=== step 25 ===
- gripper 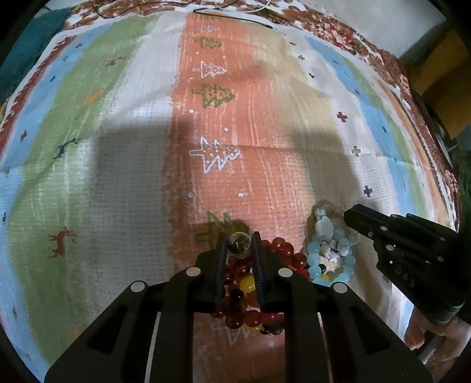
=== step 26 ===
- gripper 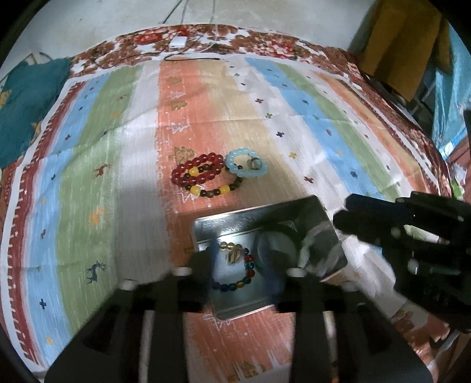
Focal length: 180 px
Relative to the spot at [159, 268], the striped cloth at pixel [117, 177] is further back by 4.8 centimetres.
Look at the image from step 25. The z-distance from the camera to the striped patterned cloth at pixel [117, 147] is 12.2 centimetres.
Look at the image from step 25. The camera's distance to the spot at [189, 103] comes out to 14.8 centimetres.
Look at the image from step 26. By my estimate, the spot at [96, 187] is 21.2 centimetres from the camera.
